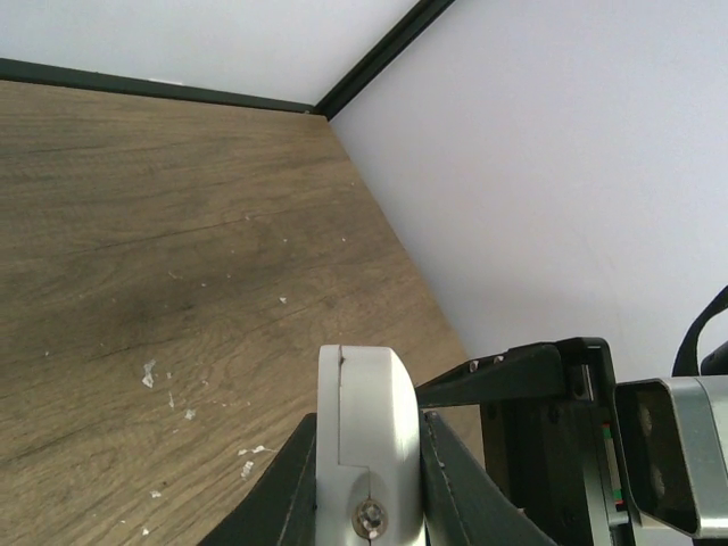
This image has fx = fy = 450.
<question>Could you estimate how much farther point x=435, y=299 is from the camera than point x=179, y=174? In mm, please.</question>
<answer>285 millimetres.</answer>
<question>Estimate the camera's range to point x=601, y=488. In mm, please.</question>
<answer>168 millimetres.</answer>
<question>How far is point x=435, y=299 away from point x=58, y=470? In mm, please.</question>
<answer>575 millimetres.</answer>
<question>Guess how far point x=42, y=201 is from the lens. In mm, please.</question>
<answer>355 millimetres.</answer>
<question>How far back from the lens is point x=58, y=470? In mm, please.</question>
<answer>282 millimetres.</answer>
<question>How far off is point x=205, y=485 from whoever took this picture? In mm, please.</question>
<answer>344 millimetres.</answer>
